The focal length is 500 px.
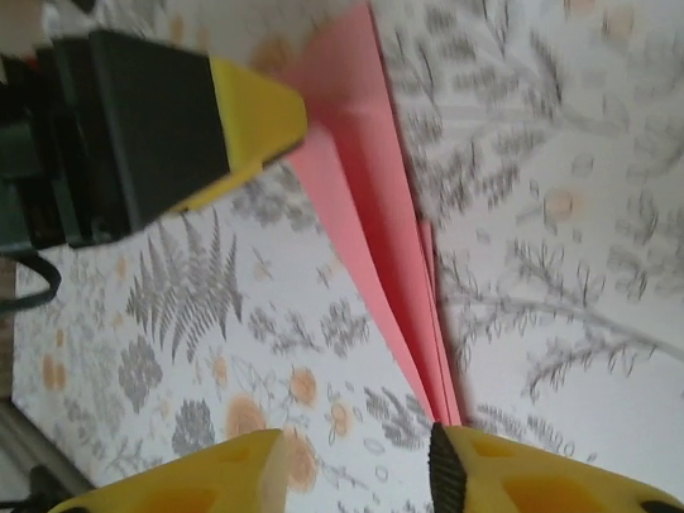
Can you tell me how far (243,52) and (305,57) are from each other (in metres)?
0.057

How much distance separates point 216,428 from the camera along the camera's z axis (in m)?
0.294

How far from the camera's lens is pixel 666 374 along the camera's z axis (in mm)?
133

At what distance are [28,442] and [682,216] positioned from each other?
0.671 m

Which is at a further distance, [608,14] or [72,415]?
[72,415]

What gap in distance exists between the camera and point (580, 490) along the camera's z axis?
0.068m

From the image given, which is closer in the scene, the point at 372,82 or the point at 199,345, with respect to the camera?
the point at 372,82

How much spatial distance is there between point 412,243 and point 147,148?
0.101 m

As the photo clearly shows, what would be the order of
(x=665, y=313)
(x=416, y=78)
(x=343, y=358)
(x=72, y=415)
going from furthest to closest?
(x=72, y=415)
(x=343, y=358)
(x=416, y=78)
(x=665, y=313)

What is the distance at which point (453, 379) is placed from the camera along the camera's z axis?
18.1 cm

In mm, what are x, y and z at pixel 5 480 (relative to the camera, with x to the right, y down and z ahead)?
(-430, 287, 634)

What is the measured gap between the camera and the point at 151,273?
356 mm

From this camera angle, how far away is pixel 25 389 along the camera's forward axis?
584mm

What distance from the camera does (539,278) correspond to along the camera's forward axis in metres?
0.159

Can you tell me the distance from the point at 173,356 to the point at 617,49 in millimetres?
299

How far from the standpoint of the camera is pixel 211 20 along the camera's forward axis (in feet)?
1.000

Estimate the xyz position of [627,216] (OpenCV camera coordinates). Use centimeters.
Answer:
(8.3, -1.2, 14.1)

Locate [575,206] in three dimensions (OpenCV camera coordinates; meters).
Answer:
(0.073, -0.016, 0.151)

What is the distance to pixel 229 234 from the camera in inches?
11.30

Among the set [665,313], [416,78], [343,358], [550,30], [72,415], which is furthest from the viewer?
[72,415]

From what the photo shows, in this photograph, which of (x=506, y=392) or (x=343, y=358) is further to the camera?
(x=343, y=358)

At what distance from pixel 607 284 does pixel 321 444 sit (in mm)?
146

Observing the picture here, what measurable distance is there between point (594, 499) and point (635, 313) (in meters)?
0.092
